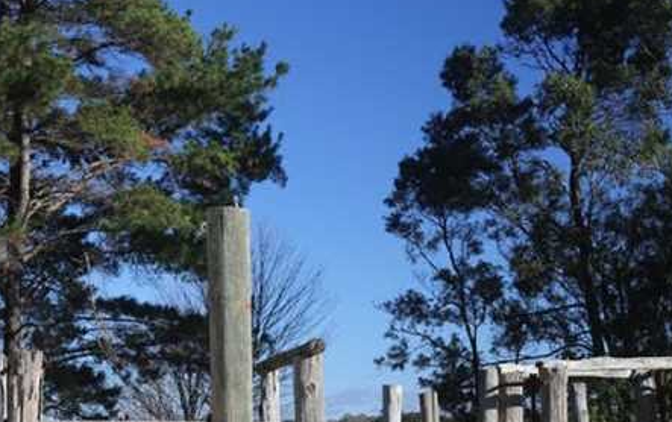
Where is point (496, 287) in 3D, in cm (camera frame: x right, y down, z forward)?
(403, 192, 3147)

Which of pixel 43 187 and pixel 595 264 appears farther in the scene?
pixel 595 264

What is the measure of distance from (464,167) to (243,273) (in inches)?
1032

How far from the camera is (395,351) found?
3285 cm

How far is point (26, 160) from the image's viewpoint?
2087 cm

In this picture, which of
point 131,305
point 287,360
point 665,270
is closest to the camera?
point 287,360

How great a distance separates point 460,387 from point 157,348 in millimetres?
10097

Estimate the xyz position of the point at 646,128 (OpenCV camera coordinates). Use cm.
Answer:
(691, -184, 2789)

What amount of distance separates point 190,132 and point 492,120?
1009 centimetres

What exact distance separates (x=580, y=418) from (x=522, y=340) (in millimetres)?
15224

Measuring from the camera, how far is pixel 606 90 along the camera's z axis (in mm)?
28629

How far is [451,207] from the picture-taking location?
31.5 metres

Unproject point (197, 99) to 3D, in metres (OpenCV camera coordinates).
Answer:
(-2.31, -1.87, 21.51)

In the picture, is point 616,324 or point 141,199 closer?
point 141,199

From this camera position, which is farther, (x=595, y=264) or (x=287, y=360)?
(x=595, y=264)

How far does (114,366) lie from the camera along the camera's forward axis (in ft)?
79.3

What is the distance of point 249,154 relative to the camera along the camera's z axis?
2296cm

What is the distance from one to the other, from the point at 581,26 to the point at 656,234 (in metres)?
5.23

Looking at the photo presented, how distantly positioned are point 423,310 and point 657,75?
914 cm

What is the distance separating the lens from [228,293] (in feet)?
16.1

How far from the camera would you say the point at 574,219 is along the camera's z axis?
29804 mm

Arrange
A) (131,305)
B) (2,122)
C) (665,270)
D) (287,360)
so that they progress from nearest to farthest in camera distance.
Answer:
(287,360), (2,122), (131,305), (665,270)

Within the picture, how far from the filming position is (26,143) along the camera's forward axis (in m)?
20.9
